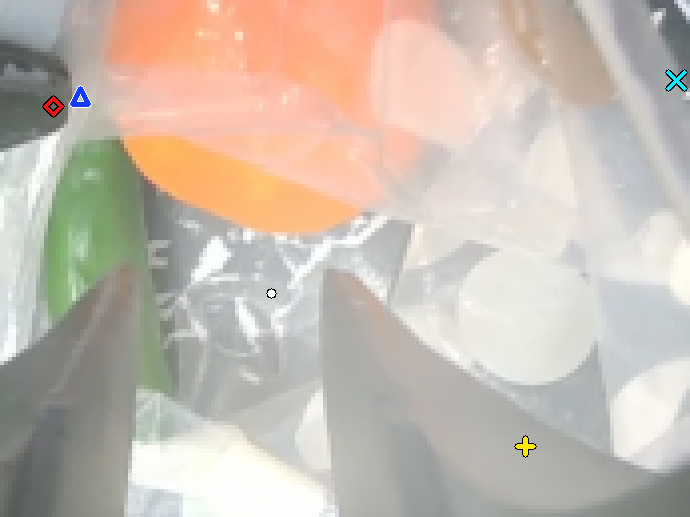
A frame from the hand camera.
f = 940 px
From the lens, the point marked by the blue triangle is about 129 mm away.
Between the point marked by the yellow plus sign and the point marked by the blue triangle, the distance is 80 mm.
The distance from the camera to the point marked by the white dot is 264 mm.
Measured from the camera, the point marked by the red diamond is 117 mm away.
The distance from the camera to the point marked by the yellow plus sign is 84 mm.
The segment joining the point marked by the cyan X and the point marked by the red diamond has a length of 171 mm.
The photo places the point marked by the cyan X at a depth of 237 mm.
